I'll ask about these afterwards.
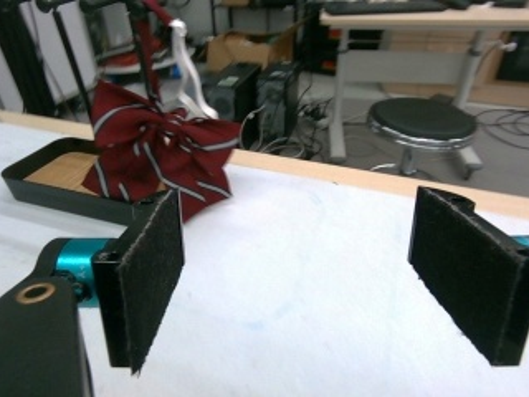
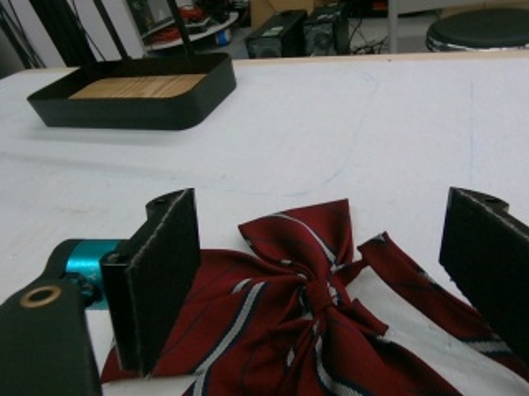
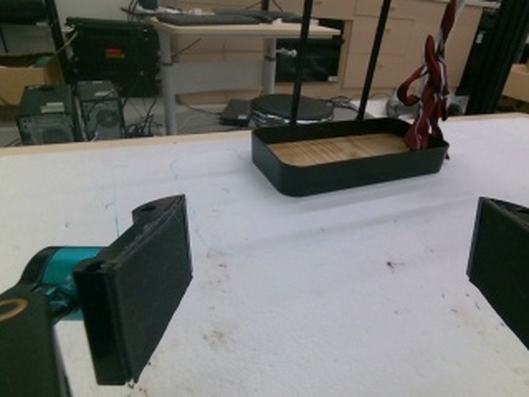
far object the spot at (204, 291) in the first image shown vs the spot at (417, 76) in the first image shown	spot at (417, 76) in the first image shown
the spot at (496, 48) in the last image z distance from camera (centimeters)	140
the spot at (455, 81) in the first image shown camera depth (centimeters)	179
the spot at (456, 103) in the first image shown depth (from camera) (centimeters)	179
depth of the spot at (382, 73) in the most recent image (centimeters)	292
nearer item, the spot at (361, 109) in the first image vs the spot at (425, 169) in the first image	spot at (425, 169) in the first image
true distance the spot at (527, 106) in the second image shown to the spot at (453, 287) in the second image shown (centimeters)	15
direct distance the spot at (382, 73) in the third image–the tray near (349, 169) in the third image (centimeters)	293
